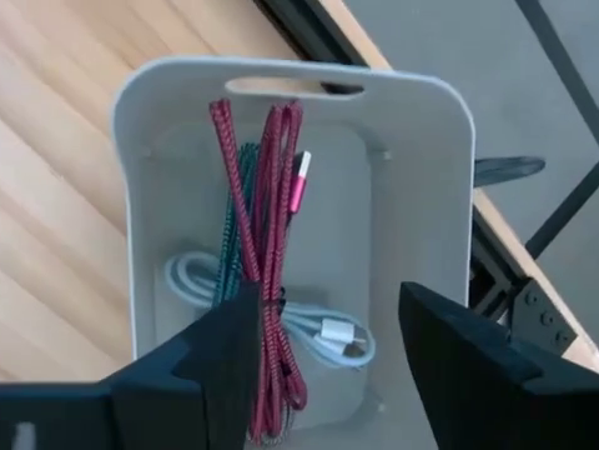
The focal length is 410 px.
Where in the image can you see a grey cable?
[320,330]

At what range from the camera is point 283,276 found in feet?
0.782

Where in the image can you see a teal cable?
(231, 228)

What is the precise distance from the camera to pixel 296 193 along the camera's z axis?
184mm

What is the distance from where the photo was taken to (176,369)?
2.38 inches

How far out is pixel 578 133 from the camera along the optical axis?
143.6cm

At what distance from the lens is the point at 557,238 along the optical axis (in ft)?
4.694

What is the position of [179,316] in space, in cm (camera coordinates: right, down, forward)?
(-6.6, 5.0, 22.1)

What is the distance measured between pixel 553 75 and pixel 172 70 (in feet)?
5.327

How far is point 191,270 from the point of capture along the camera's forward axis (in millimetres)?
214

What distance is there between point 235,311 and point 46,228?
0.538 feet

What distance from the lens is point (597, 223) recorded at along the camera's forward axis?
1482 mm

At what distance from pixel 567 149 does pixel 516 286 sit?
4.734 ft

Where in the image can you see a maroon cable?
[272,238]

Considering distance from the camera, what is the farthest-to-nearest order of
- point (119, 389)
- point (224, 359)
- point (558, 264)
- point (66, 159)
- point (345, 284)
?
point (558, 264) → point (345, 284) → point (66, 159) → point (224, 359) → point (119, 389)

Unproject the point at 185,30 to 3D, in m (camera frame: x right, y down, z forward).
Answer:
(-0.061, -0.104, 0.216)

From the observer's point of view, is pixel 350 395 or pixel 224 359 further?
pixel 350 395

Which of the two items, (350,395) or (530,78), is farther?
(530,78)

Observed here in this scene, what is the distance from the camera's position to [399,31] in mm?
1209
